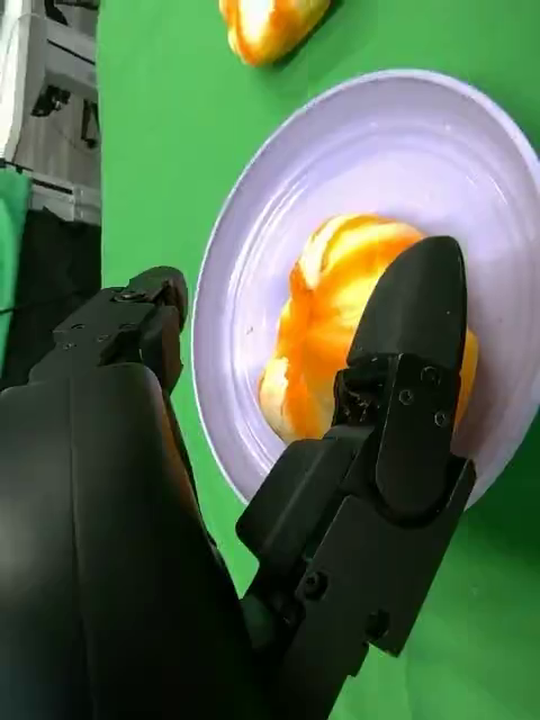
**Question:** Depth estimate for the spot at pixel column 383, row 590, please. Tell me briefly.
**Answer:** Maybe 8.2 centimeters.

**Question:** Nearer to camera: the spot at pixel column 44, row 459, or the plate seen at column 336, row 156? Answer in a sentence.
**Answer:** It's the spot at pixel column 44, row 459.

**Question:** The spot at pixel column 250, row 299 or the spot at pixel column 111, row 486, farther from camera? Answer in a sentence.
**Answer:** That's the spot at pixel column 250, row 299.

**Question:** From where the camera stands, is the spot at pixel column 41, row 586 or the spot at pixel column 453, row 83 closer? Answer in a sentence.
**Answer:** It's the spot at pixel column 41, row 586.

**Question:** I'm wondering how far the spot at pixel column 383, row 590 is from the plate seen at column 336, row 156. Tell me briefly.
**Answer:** Close to 18.7 centimeters.

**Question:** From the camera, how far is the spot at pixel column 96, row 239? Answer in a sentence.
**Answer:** It's about 81.6 centimeters away.

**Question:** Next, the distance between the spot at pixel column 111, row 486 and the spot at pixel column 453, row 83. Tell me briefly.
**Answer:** Around 16.2 centimeters, point to point.

